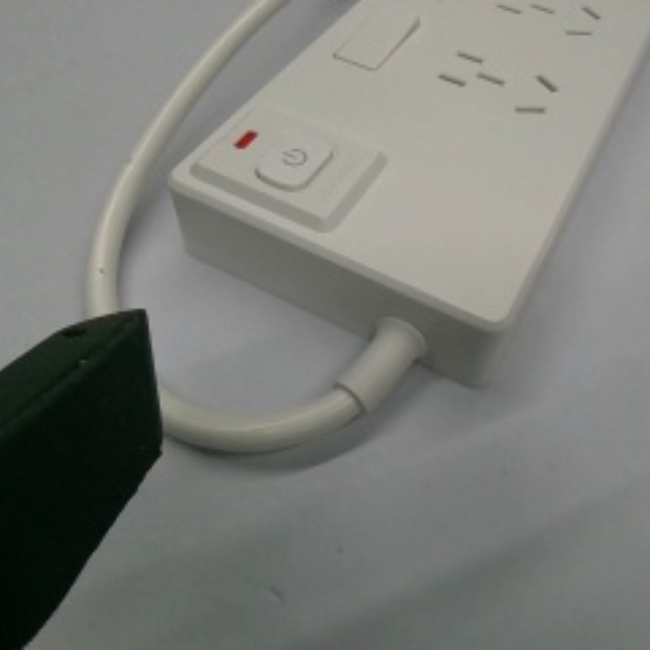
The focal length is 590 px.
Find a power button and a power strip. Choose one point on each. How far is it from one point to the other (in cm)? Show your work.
Power button: pixel (296, 155), depth ≈ 13.7 cm
Power strip: pixel (377, 193), depth ≈ 13.6 cm
Offset across the image ≈ 2.1 cm
Depth offset = 13.7 − 13.6 = 0.1 cm
Straight-line distance = √(offset across the image² + depth offset²) = √(2.1² + 0.1²) = 2.1 cm
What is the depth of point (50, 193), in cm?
16.1
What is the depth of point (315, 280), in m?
0.13
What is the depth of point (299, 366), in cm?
13.8
